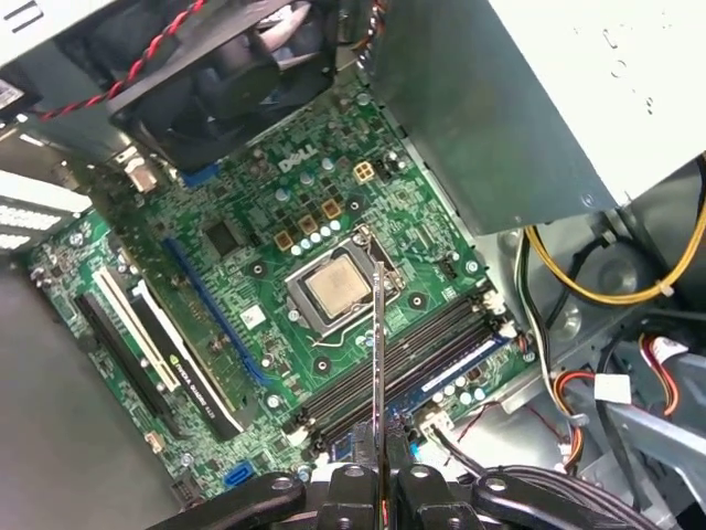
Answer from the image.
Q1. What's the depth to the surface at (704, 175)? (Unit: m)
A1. 0.223 m

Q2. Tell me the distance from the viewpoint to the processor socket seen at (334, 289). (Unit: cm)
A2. 27.9 cm

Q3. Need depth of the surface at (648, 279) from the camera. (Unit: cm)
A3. 31.0 cm

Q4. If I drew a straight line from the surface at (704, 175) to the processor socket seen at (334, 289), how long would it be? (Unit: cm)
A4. 21.0 cm

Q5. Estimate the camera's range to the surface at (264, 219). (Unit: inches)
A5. 11.1 in

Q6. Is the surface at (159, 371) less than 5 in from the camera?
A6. No

